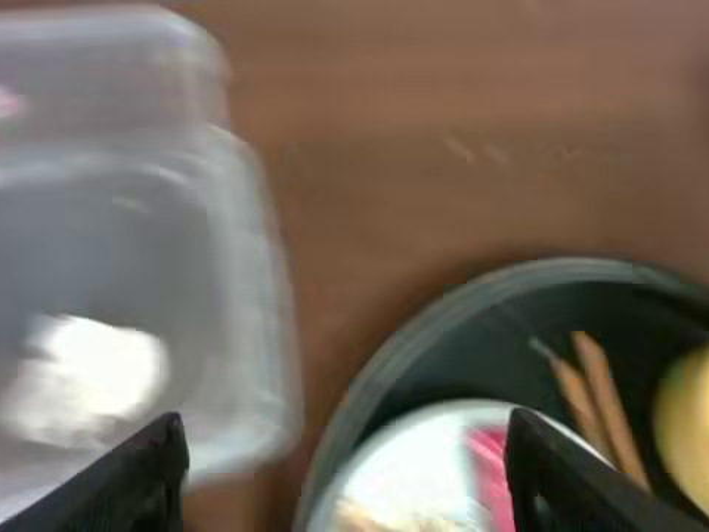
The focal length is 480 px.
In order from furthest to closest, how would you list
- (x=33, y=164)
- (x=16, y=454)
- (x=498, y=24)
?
1. (x=498, y=24)
2. (x=33, y=164)
3. (x=16, y=454)

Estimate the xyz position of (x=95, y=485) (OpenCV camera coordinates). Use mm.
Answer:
(-35, 30, 64)

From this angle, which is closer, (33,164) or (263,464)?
(263,464)

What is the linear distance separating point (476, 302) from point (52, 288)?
242mm

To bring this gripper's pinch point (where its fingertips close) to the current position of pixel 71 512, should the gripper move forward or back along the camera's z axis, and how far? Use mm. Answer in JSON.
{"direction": "back", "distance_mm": 37}

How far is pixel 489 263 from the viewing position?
0.308m

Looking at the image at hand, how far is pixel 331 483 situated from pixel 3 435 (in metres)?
0.167

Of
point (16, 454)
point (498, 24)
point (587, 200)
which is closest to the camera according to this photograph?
point (16, 454)

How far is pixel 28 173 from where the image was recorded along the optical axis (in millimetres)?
284

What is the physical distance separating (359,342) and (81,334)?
0.153m

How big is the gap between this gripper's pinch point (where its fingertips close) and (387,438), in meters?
0.172

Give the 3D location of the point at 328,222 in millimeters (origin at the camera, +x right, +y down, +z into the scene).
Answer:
(-16, -27, 301)

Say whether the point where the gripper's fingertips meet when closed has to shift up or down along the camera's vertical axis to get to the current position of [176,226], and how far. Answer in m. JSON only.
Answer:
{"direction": "up", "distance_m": 0.058}

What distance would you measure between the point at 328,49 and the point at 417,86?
68 mm

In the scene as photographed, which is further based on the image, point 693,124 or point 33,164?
point 693,124

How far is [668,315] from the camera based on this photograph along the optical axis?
0.305m

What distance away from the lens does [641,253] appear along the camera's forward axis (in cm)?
32.5

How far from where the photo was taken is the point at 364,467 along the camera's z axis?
25.0 cm

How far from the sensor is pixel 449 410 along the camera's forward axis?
264mm

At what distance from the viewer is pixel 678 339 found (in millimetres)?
303

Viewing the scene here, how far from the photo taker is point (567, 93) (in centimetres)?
35.9

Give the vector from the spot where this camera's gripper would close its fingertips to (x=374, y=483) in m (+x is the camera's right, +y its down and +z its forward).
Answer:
(0.012, 0.080, 0.154)

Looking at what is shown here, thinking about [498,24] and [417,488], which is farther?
[498,24]

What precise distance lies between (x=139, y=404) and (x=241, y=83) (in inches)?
8.33

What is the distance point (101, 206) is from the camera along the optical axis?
0.934 feet

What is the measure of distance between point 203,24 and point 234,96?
0.063 meters

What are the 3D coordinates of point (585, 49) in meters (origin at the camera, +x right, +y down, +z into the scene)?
(0.181, -0.170, 0.375)
